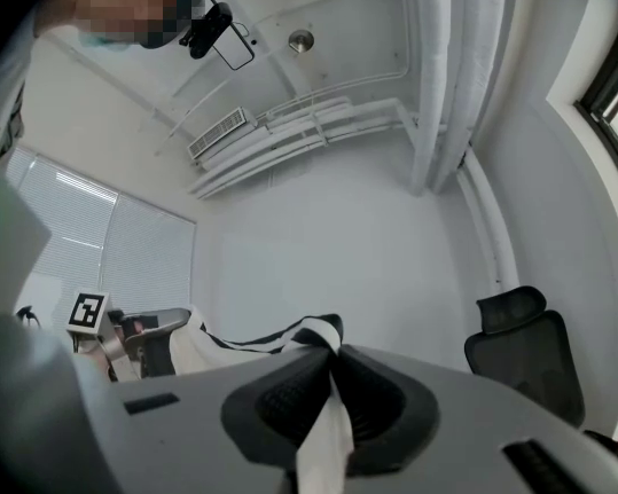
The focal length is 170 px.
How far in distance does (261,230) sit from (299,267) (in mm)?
733

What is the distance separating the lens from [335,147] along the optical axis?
206.1 cm

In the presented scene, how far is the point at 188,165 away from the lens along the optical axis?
2.350 metres

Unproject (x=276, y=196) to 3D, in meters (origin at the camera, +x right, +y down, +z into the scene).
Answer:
(-0.418, -0.650, 2.206)

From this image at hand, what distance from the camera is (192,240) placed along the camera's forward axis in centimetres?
226.1

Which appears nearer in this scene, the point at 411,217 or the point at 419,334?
the point at 419,334

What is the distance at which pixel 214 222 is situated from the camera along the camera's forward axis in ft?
8.624

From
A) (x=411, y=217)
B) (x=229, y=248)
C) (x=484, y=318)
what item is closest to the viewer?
(x=484, y=318)

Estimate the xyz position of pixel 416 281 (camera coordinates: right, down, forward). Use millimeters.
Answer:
(914, 288, 1281)

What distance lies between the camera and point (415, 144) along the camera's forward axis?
1084mm

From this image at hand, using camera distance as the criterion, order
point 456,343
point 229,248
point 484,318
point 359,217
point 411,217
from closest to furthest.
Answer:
point 484,318
point 456,343
point 411,217
point 359,217
point 229,248

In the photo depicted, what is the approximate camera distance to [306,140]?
5.798 feet

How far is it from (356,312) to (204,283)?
6.772 ft

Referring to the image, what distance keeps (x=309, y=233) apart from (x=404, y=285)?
42.59 inches

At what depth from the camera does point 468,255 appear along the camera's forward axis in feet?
3.726

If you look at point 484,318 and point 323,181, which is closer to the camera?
point 484,318

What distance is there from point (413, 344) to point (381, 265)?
2.449 ft

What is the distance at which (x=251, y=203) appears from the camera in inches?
93.55

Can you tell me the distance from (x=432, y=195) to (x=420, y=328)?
1.257 metres

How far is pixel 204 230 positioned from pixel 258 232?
98.5cm

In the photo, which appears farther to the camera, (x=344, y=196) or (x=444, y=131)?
(x=344, y=196)

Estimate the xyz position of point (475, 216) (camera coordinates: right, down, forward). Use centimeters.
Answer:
(119.3, -25.1, 92.0)

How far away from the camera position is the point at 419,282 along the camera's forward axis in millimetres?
1270
